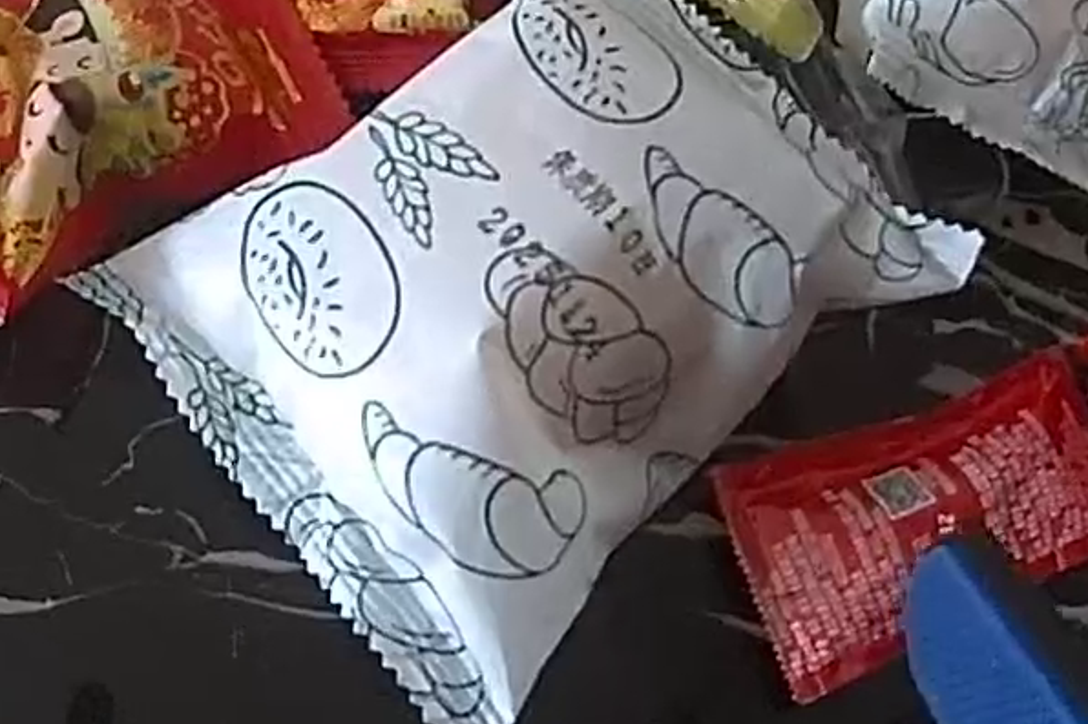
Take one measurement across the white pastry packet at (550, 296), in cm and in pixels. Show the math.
Physical size ≈ 9.5 cm
Edge pixels: (271, 519), (797, 101)
Size in the image = √((797 − 271)² + (519 − 101)²) = 672 px
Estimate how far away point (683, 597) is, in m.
0.15
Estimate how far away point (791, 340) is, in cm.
15.4
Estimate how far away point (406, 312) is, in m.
0.14
